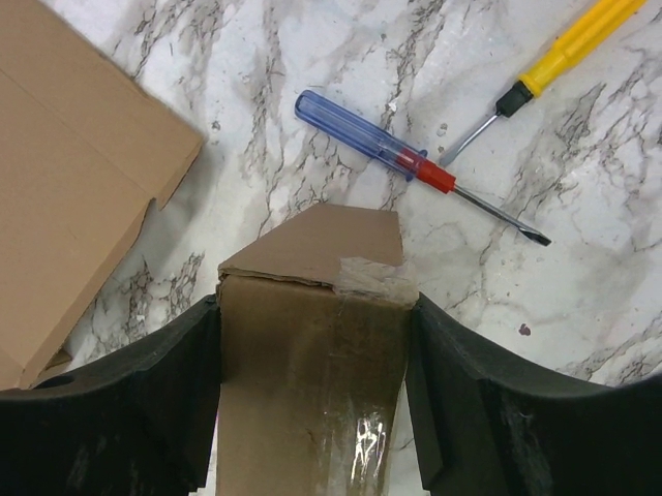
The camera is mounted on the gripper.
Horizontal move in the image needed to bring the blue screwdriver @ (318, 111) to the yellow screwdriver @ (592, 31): right.
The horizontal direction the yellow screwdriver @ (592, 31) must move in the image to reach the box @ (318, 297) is left.
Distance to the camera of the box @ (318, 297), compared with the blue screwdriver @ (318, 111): closer.
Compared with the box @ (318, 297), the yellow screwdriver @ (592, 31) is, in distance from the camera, farther.
